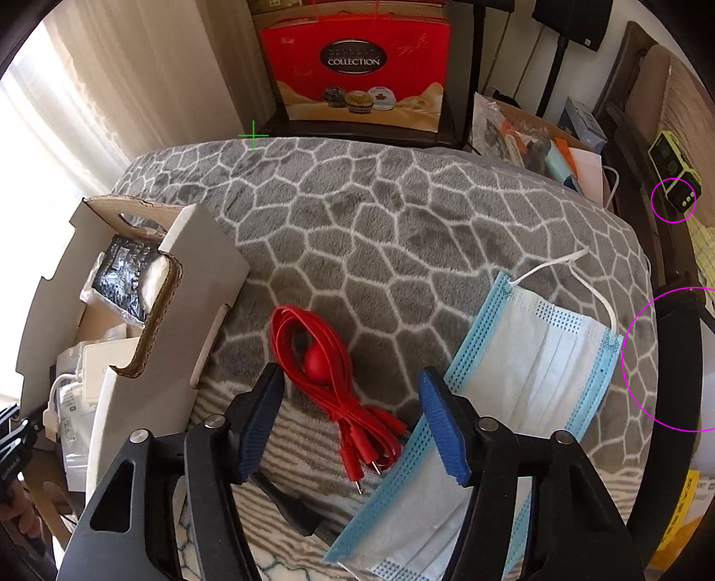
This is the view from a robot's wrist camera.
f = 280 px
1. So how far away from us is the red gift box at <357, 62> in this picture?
0.352 m
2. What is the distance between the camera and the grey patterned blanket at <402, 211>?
0.168 m
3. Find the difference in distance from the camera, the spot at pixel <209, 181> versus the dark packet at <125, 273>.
0.059 m
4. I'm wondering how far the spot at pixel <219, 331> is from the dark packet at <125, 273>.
0.085 m
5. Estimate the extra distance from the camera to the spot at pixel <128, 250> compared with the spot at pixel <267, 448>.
0.027 m
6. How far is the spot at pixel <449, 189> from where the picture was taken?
0.172 m
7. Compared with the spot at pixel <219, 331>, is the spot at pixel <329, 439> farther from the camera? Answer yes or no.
no
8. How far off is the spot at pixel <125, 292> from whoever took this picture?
0.138 m
